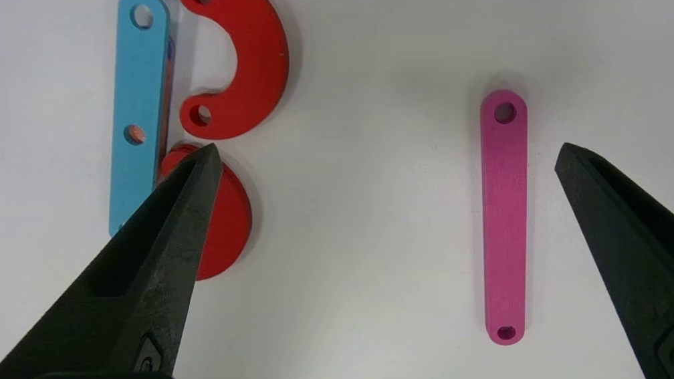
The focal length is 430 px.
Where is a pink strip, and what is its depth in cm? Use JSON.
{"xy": [504, 216], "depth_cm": 19.2}
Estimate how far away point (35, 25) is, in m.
0.187
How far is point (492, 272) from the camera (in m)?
0.203
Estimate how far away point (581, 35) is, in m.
0.169
